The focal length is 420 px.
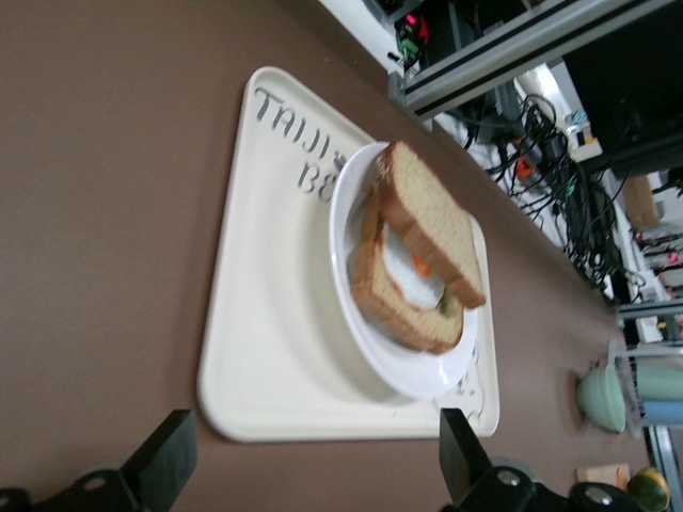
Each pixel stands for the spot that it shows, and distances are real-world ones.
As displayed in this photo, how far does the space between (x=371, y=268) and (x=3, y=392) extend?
22.1 cm

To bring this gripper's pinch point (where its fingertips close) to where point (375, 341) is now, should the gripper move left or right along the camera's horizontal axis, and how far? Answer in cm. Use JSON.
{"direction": "right", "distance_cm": 3.5}

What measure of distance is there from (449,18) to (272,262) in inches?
18.16

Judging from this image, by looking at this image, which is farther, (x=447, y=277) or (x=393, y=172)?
(x=447, y=277)

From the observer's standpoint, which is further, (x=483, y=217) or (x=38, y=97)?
(x=483, y=217)

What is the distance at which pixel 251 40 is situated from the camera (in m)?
0.315

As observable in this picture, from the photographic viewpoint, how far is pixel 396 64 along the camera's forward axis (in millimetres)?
497

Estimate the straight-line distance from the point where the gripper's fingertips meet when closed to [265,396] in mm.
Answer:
97

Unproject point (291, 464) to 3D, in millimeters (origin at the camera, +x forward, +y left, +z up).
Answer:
(258, 33, -128)

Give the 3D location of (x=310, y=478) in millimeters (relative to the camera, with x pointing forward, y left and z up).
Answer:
(267, 23, -141)

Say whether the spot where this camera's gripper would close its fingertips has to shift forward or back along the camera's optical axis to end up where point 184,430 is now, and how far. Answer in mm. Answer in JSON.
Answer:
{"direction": "back", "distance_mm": 24}

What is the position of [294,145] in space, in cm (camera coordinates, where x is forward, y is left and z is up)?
(32.1, 4.0, 8.9)

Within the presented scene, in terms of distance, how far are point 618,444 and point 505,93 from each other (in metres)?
0.826

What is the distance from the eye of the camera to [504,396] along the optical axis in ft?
1.720

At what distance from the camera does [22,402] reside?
6.59 inches

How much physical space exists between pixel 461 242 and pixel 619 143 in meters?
0.858

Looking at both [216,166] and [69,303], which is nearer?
[69,303]

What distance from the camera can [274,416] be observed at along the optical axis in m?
0.253

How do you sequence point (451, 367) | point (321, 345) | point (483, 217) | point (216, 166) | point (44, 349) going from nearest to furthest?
1. point (44, 349)
2. point (216, 166)
3. point (321, 345)
4. point (451, 367)
5. point (483, 217)

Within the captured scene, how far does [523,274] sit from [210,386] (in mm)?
592

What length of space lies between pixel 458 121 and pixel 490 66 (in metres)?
0.190

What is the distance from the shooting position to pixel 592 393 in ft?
2.500

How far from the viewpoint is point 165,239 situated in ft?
0.752

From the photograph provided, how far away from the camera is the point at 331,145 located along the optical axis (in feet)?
1.173

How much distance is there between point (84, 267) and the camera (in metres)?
0.195

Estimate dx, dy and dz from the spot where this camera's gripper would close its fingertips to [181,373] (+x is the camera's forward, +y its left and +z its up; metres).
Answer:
(0.055, 0.076, 0.002)

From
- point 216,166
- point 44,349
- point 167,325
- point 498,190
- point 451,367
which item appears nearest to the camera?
point 44,349
